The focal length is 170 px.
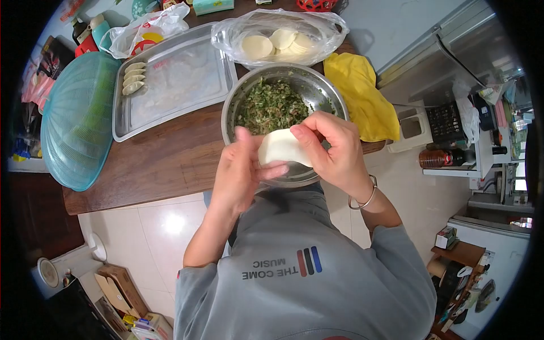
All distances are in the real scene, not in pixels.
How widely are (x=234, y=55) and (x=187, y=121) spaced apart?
0.580ft

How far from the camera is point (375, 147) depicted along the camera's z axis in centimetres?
38.7

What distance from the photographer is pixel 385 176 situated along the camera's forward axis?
1199 millimetres

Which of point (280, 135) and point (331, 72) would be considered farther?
point (331, 72)

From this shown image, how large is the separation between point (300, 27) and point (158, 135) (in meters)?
0.415

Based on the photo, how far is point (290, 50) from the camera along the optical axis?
13.33 inches

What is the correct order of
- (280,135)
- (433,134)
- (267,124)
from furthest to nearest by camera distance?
(433,134) > (267,124) > (280,135)

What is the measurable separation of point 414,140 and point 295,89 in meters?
1.066

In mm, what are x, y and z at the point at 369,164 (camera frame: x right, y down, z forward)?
(731, 9, 1202)

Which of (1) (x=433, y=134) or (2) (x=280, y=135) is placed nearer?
(2) (x=280, y=135)

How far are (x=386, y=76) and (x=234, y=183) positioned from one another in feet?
1.468

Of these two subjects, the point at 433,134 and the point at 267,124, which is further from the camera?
the point at 433,134

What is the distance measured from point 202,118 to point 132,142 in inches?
8.17

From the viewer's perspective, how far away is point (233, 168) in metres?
0.210

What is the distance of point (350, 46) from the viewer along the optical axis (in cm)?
39.7

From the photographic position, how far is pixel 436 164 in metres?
1.042

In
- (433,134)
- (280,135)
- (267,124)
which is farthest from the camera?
(433,134)

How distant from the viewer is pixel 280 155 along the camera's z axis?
8.49 inches

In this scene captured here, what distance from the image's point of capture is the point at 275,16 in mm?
279

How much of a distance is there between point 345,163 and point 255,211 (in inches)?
13.07

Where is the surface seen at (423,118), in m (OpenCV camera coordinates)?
(0.945, -0.283, 0.771)

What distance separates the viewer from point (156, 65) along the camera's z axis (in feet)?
1.336

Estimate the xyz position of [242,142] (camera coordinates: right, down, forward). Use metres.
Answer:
(-0.037, -0.024, 0.198)
